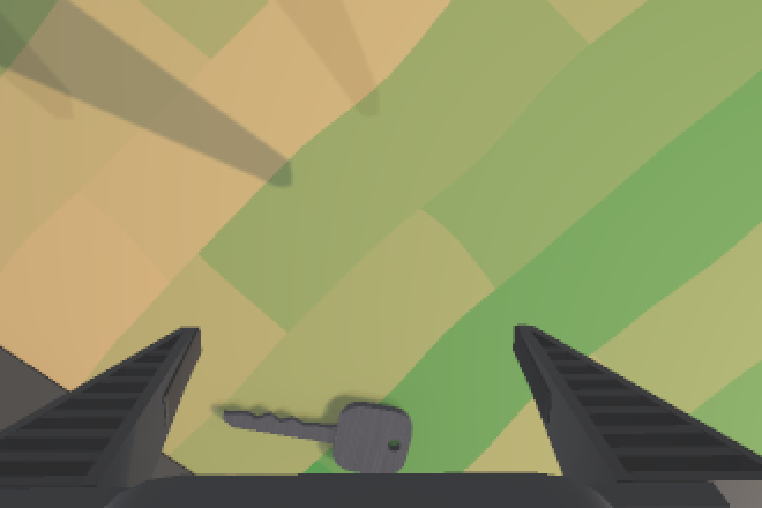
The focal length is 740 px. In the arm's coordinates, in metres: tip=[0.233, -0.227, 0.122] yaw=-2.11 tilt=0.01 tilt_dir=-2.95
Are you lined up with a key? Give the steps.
Key: pixel (347, 437)
Where the gripper would land: (356, 278)
Offset right in the picture ≈ -0.003 m
Offset up in the picture ≈ -0.049 m
Picture right, in the arm's axes = (cos(yaw), sin(yaw)) = (cos(-2.11), sin(-2.11)) = (-0.513, -0.858)
Picture up, in the arm's axes = (-sin(yaw), cos(yaw)) = (0.858, -0.513)
Move = offset right · picture right + offset up · picture up = -0.003 · (-0.513, -0.858) + (-0.049) · (0.858, -0.513) = (-0.041, 0.028) m
Target = tip + move = (0.233, -0.227) + (-0.041, 0.028) = (0.192, -0.199) m
Length of the move = √((-0.041)² + 0.028²) = 0.050 m
Lined up (within 0.02 m)? 0.050 ≥ 0.02, so no
